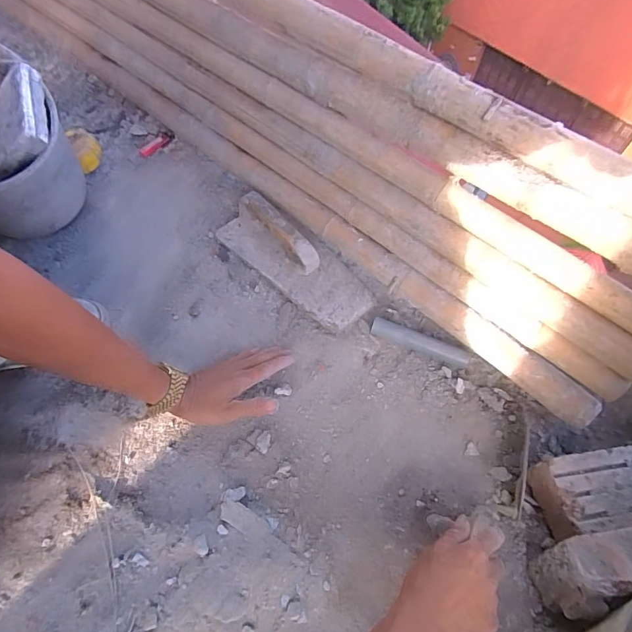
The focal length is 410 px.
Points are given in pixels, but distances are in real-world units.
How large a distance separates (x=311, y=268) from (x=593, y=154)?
37.0 cm

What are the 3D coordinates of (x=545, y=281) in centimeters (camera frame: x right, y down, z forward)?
(27.5, -3.8, 49.9)

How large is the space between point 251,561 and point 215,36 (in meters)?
0.728

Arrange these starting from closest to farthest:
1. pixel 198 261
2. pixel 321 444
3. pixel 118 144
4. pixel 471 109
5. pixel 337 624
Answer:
pixel 337 624 → pixel 471 109 → pixel 321 444 → pixel 198 261 → pixel 118 144

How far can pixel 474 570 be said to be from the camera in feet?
1.183

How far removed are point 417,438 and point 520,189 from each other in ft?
1.070

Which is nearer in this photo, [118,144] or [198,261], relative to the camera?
[198,261]

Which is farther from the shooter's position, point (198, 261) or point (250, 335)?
point (198, 261)

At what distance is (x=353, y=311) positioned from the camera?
623 mm

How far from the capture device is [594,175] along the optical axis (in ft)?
1.402

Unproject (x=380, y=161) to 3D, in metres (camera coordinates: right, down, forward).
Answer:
(0.085, -0.201, 0.566)

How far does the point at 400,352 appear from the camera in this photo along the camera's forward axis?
608 millimetres

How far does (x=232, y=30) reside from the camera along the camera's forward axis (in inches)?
24.69

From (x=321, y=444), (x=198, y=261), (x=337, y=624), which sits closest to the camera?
(x=337, y=624)

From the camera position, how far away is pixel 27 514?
455mm

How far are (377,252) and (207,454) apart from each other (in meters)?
0.376

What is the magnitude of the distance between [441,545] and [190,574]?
274mm

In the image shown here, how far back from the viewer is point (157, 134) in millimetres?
828

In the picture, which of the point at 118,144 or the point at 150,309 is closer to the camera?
the point at 150,309

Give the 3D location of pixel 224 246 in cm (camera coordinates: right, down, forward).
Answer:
(-15.3, -11.2, 69.1)

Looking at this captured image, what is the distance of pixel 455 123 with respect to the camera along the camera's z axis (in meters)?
0.493

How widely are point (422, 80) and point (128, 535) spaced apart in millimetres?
619

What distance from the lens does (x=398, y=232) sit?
59.5 centimetres
